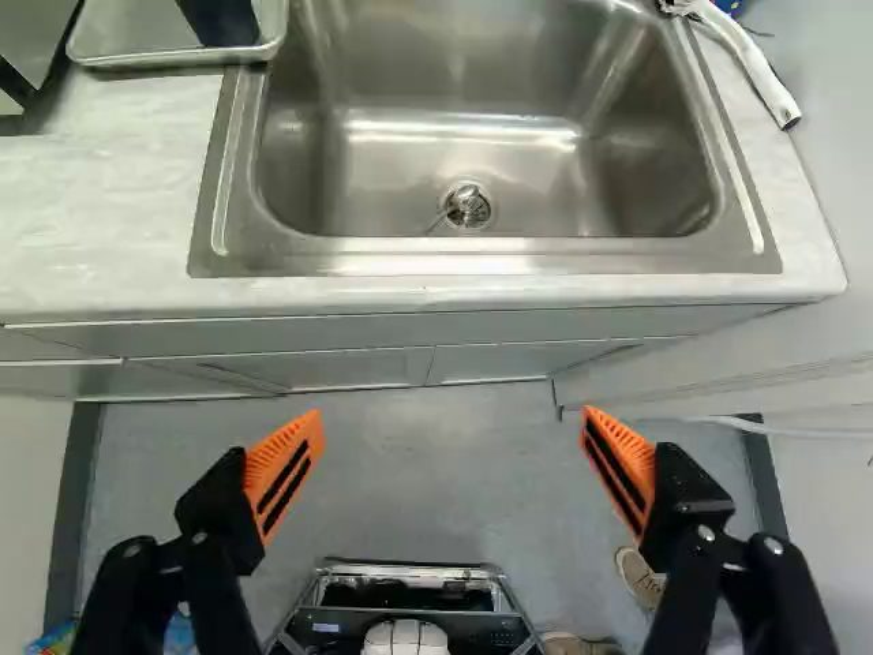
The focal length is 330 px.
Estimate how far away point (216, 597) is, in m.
0.087
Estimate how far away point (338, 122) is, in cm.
58.1
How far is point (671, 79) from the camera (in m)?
0.455
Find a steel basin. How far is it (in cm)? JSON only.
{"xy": [574, 109], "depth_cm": 61.8}
